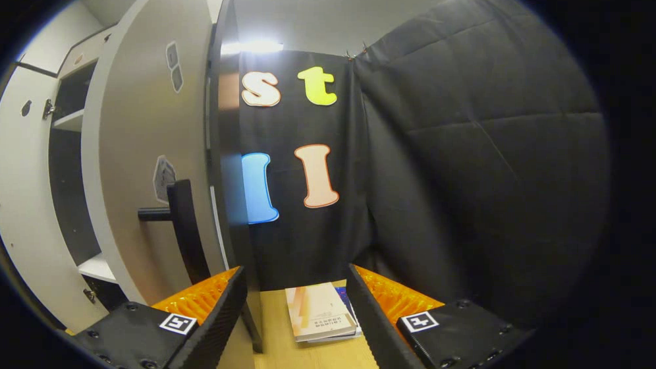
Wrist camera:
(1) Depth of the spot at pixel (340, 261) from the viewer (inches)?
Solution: Estimated at 39.4 inches.
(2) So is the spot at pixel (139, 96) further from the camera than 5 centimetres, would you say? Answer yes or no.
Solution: Yes.
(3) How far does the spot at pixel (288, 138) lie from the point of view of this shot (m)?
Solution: About 0.892 metres.
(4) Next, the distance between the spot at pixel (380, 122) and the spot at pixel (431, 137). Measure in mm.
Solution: Just about 326 millimetres.
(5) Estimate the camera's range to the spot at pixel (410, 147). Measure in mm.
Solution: Roughly 808 millimetres from the viewpoint.
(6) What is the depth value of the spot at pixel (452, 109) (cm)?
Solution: About 58.5 centimetres.
